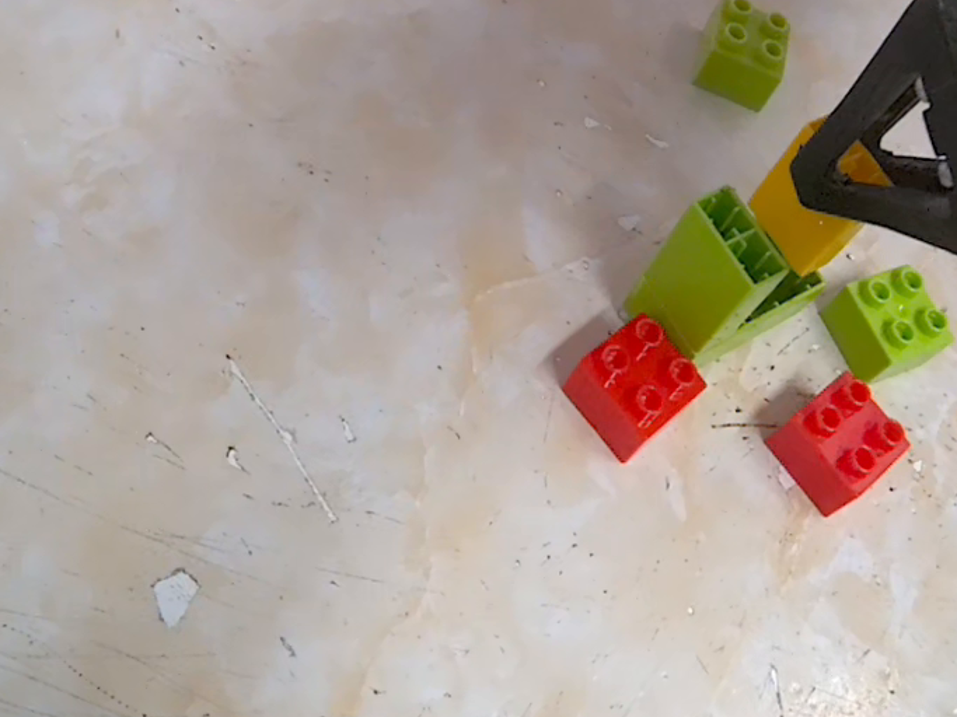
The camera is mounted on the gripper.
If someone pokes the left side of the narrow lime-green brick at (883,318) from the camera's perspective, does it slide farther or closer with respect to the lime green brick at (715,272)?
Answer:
Farther.
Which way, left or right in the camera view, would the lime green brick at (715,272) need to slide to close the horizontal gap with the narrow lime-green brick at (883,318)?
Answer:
Right.
